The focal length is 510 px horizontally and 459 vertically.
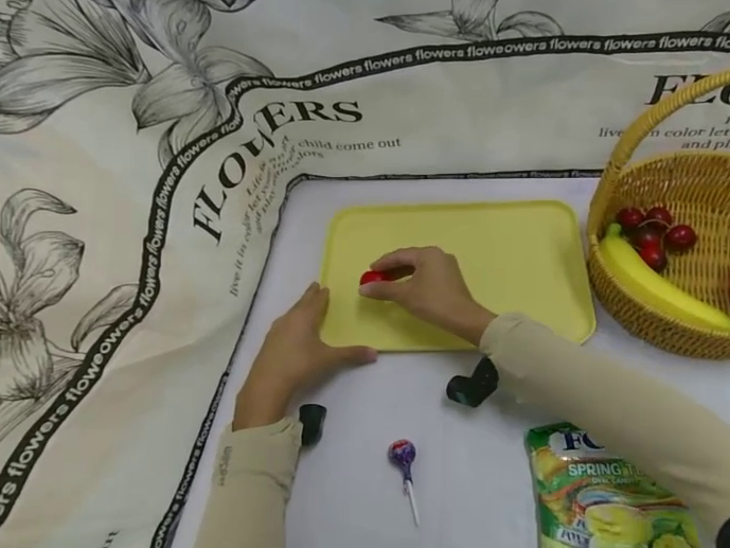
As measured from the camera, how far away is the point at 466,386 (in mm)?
458

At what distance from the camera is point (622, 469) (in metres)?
0.410

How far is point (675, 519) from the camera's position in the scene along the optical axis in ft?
1.253

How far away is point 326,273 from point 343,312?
60 mm

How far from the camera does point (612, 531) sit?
1.274 ft

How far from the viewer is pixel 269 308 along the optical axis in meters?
0.611

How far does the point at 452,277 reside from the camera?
478 mm

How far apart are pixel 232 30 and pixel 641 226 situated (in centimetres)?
47.0

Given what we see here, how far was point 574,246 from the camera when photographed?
1.871 ft

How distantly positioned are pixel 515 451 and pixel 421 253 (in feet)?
0.732

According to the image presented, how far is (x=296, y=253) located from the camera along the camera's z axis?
25.61 inches

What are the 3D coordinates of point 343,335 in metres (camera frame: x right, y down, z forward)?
(-0.023, 0.075, 0.566)

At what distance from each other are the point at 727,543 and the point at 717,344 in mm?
218

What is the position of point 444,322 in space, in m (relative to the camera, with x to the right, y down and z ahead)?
(0.072, 0.049, 0.459)

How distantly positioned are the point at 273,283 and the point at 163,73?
0.284 m

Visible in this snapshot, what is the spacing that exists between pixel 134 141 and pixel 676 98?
41.8 centimetres

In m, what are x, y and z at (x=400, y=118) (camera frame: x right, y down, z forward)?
(0.043, -0.207, 0.614)

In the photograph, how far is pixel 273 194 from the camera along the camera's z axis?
65.7 cm
